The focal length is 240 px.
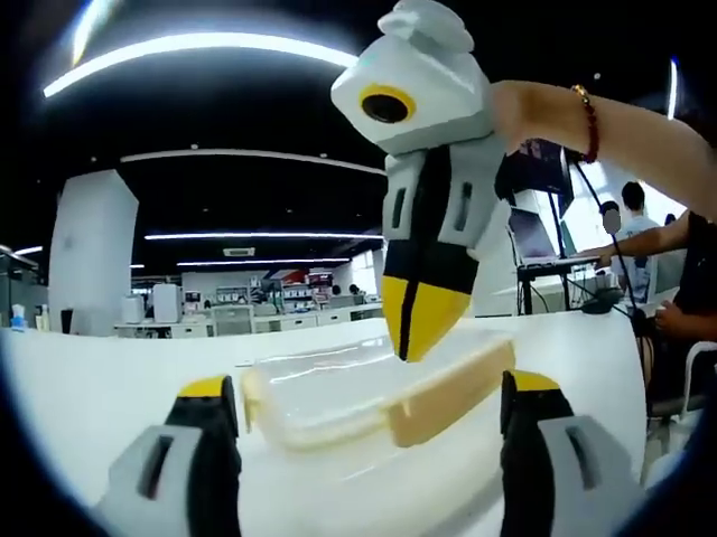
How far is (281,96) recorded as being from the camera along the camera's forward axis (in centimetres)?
178.7

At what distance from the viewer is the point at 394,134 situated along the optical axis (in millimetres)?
104

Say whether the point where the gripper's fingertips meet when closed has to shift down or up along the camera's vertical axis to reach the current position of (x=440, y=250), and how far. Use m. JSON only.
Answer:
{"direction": "up", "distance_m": 0.059}

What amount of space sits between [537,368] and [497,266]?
4.576 meters

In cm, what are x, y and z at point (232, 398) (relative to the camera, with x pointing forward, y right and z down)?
(8.6, -6.2, 6.2)

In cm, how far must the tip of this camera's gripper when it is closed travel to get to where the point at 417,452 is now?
9.7

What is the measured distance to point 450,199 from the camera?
103mm

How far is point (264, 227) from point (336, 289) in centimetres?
210.4

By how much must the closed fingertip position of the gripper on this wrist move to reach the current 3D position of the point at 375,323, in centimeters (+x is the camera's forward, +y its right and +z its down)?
(92.1, 5.1, 20.3)

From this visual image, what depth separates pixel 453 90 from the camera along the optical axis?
2.74 inches

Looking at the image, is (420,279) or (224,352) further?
(224,352)

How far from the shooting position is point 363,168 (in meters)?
3.204

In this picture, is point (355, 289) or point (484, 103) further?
point (355, 289)

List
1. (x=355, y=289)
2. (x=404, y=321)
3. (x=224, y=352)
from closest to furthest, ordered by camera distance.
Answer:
(x=404, y=321) < (x=224, y=352) < (x=355, y=289)

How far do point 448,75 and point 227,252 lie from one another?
622.3cm

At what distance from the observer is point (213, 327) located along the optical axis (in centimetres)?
196.7

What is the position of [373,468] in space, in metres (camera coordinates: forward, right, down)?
(0.121, 0.006, 0.141)

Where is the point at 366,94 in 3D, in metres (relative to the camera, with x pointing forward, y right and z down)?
(0.081, 0.001, -0.074)

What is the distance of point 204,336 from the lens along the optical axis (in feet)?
6.171

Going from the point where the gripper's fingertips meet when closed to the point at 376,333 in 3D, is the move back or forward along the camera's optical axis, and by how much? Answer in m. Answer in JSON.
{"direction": "forward", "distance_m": 0.626}

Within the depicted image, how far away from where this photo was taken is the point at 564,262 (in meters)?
0.525

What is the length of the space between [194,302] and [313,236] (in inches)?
139.27

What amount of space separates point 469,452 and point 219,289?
246.86 inches

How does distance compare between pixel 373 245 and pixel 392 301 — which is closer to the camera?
pixel 392 301

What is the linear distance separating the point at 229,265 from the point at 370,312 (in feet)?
13.545

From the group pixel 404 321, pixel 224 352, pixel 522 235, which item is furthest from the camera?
pixel 522 235

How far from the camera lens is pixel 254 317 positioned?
238.3cm
